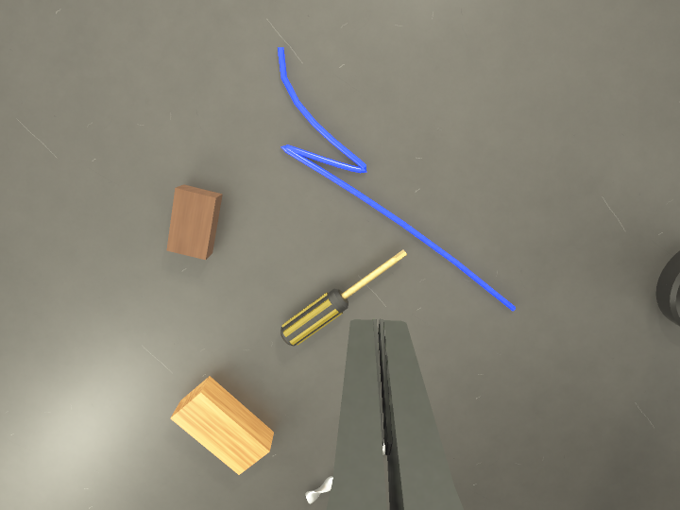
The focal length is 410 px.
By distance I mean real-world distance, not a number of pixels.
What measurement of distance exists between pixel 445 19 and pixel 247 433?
40.1cm

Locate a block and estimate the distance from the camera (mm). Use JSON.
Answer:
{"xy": [194, 221], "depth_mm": 346}

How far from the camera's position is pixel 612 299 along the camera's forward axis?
0.388m

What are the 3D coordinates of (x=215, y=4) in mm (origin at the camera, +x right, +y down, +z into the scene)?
(-95, -191, 316)

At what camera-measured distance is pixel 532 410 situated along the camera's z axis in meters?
0.425

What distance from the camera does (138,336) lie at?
0.401 m

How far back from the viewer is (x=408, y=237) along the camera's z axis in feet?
1.215

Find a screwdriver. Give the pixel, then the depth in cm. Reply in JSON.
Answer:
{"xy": [327, 308], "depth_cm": 36.8}

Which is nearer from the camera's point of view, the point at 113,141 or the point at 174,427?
the point at 113,141

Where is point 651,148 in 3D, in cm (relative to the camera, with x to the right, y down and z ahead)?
(26.0, -8.9, 34.7)

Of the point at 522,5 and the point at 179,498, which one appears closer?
the point at 522,5

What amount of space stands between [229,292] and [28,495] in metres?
0.344

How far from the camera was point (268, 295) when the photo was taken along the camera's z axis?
15.26 inches

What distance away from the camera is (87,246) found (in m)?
0.374

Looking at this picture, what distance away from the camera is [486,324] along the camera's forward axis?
39.6cm

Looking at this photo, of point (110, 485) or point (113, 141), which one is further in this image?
point (110, 485)

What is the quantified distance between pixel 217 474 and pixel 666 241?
1.640 feet

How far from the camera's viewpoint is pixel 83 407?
0.426 metres

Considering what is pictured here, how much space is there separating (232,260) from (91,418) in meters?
0.236
